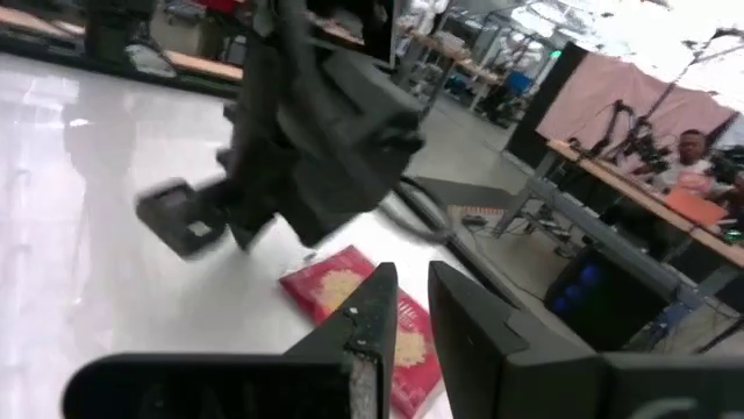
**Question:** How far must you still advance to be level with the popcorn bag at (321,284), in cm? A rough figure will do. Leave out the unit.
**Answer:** 21

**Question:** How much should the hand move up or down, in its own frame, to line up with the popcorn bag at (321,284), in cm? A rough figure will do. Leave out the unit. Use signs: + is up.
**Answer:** -13

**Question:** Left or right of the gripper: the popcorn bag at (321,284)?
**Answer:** left

